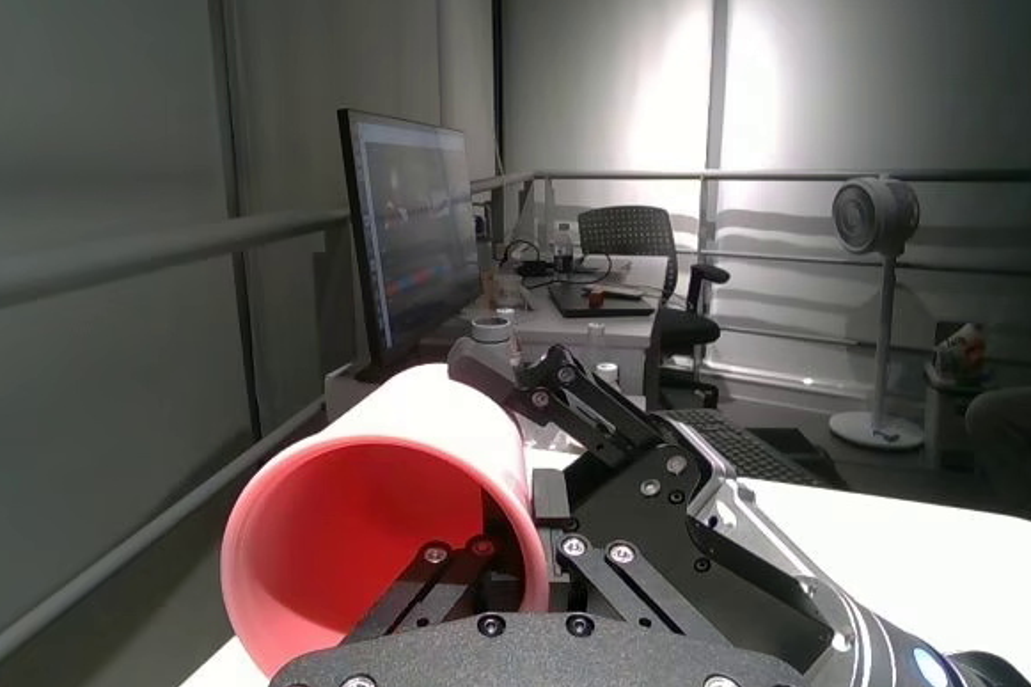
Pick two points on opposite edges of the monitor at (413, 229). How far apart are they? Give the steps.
True span ≈ 36.6 cm
Edges: (399, 119), (427, 330)
Apparent span = √((427 - 399)² + (330 - 119)²) = 213 px
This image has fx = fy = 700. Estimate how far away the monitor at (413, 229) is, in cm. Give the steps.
Distance = focal length · true span / apparent span = 700 · 36.6 / 213 = 120.3 cm
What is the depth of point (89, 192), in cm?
94.6
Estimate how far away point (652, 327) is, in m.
1.549
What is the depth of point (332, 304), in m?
1.351
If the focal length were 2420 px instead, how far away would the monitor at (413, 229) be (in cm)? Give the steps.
Distance = focal length · true span / apparent span = 2420 · 36.6 / 213 = 415.8 cm
